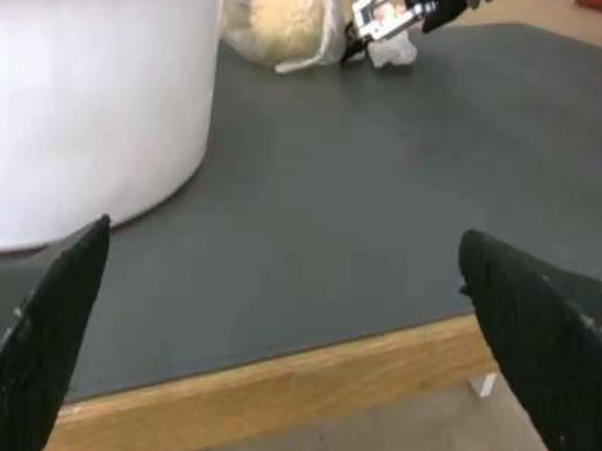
Q: Estimate the camera's range to the bowl at (x=13, y=85). Round it. Answer in a sentence.
A: I'd estimate 15 cm.
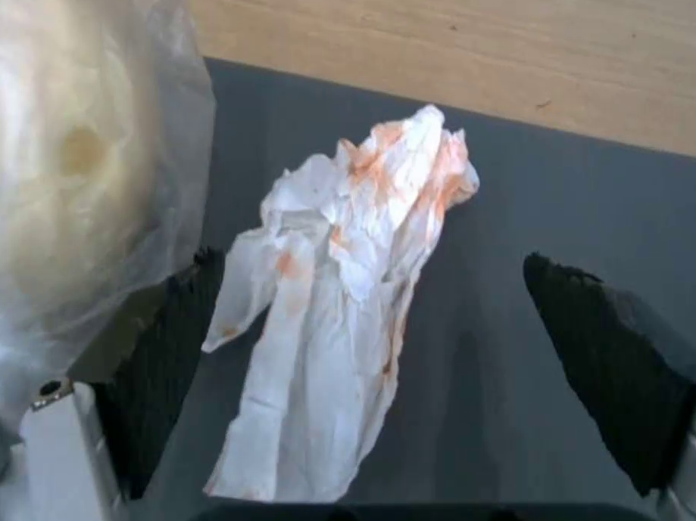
Q: Estimate the camera's range to the crumpled white tissue at (x=338, y=324). Round it. Answer in a sentence.
A: I'd estimate 12 cm.
